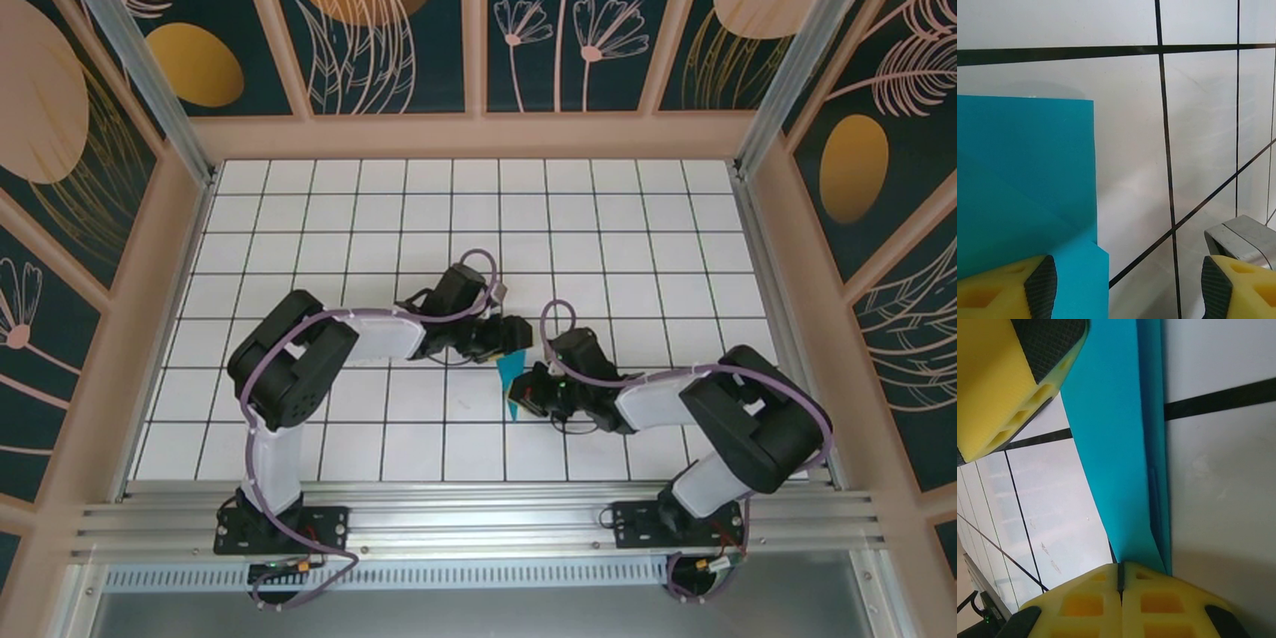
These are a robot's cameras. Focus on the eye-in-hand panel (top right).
[request] Looking at the gripper, is the layered teal paper located at (994,180) off to its left or its right?
[reply] left
